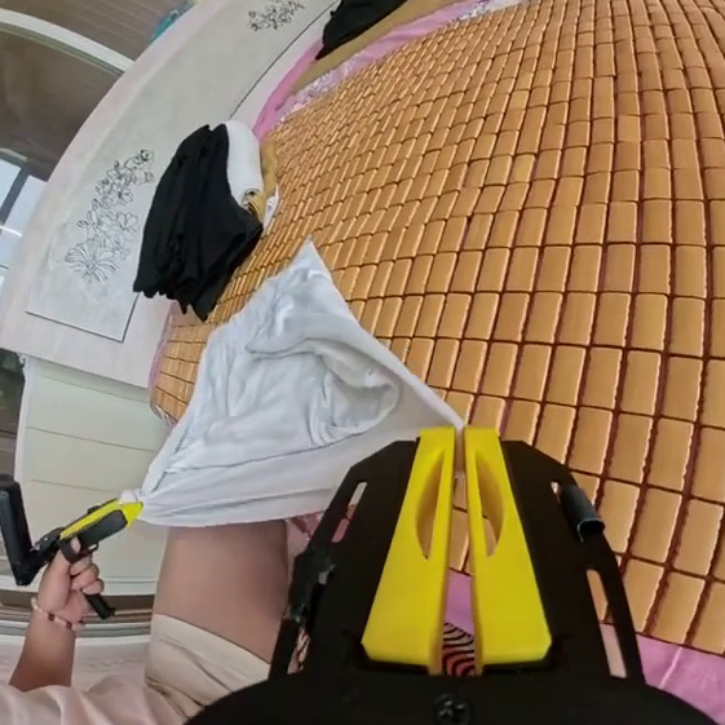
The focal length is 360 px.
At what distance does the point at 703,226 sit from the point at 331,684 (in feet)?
1.140

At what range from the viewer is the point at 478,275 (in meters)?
0.330

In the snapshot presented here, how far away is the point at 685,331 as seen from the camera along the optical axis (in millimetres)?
185

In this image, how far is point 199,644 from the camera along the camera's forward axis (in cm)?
37.0

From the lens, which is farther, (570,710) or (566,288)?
(566,288)

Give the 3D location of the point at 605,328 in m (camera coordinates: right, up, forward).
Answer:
(0.179, 0.032, 0.229)

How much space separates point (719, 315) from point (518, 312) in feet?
0.533

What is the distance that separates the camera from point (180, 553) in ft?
1.645

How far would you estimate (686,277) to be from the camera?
19.3cm

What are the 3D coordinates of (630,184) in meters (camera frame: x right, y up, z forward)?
(0.224, 0.175, 0.246)

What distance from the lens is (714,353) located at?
0.165 meters

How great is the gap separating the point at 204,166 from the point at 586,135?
0.708 metres

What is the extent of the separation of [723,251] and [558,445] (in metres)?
0.205

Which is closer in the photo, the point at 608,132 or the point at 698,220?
the point at 698,220

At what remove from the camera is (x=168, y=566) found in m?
0.492

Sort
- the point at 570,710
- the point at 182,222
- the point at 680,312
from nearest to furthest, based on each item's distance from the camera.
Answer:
the point at 570,710 → the point at 680,312 → the point at 182,222

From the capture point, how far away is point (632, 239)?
23.3cm

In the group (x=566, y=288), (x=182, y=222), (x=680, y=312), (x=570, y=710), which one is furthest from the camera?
(x=182, y=222)

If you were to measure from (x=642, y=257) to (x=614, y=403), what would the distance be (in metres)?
0.125

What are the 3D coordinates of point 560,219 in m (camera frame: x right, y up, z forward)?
(0.171, 0.139, 0.286)

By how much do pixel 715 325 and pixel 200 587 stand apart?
66.8cm

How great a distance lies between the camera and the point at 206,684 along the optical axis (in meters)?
0.315
